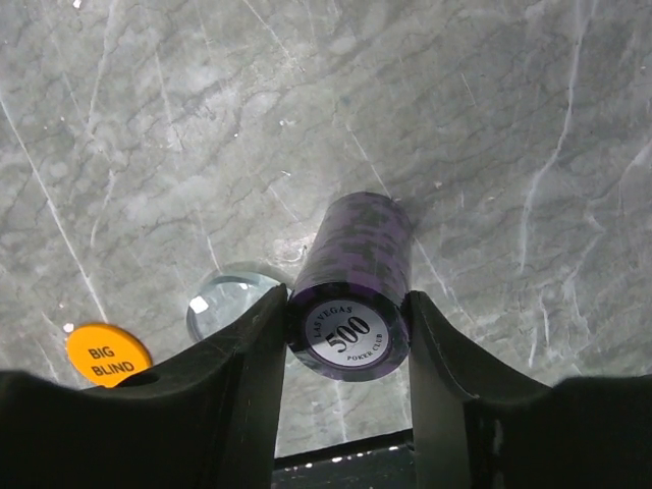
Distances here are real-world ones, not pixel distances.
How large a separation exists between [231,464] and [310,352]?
0.064m

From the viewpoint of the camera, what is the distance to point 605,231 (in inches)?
6.67

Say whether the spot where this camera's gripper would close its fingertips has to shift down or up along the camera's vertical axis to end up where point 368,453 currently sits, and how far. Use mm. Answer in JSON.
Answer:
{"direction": "down", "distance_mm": 107}

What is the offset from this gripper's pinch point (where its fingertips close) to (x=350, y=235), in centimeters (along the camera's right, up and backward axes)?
(0.0, 2.1, 0.0)

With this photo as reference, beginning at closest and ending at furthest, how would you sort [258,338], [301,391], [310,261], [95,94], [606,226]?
[258,338] → [310,261] → [606,226] → [95,94] → [301,391]

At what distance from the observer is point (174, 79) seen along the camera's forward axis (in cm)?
17.8

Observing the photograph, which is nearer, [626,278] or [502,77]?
[502,77]

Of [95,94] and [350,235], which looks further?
[95,94]

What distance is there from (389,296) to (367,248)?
0.075 ft

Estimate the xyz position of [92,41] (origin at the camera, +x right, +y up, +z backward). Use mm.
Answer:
(-90, 78, -178)

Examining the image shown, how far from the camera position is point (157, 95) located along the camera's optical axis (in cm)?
18.3

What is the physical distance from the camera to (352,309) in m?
0.126

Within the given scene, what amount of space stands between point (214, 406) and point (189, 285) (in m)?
0.168

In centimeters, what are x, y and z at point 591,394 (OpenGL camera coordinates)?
(2.0, -1.1, -3.1)

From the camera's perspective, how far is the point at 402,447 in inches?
10.04

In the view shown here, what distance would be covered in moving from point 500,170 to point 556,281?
5.8 centimetres

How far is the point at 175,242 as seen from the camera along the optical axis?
21.7cm

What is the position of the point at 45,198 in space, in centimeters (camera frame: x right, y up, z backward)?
(-13.2, 2.2, -22.0)

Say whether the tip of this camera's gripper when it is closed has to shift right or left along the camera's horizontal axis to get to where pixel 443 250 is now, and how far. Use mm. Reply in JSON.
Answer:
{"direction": "right", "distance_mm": 43}

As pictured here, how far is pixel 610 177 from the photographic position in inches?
6.25

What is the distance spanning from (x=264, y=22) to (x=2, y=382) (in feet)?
0.506

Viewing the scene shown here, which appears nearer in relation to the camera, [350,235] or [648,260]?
[350,235]

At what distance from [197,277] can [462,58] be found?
0.156 meters

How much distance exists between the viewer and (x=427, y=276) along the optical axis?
0.646 ft

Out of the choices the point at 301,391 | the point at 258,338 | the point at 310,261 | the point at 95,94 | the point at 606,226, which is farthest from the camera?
the point at 301,391

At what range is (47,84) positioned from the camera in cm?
19.1

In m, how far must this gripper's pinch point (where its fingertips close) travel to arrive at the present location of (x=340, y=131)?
0.067
